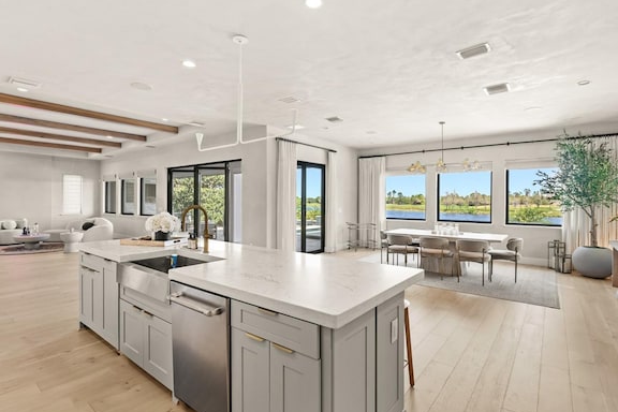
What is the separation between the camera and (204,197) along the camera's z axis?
801cm

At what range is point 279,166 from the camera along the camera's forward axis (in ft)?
21.6

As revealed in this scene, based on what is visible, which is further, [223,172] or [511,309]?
[223,172]

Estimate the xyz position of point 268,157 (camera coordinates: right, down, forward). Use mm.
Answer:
(-801, -975, 6457)

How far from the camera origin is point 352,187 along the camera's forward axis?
30.3 ft

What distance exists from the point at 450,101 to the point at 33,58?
5.07 m

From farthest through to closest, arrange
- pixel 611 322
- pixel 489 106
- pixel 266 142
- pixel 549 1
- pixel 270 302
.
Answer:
pixel 266 142, pixel 489 106, pixel 611 322, pixel 549 1, pixel 270 302

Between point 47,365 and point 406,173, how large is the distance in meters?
7.87

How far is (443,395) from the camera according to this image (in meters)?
2.32

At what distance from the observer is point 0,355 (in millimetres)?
2851

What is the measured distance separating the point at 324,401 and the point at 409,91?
395 centimetres

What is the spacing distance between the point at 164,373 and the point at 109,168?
10816mm

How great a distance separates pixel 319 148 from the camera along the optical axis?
314 inches

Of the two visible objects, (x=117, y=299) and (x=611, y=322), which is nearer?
(x=117, y=299)

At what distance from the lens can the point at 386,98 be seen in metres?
4.60

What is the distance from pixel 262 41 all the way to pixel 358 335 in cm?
260

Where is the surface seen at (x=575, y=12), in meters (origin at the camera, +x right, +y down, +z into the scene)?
(2.01, -1.46, 2.43)

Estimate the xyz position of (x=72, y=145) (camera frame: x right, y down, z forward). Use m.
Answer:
(-6.80, -1.75, 9.33)

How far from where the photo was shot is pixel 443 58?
3268mm

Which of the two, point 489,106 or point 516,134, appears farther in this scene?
point 516,134

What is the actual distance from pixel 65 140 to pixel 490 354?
32.7 ft

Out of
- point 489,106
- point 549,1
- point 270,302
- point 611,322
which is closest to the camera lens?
point 270,302

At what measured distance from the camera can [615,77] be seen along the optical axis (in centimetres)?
378
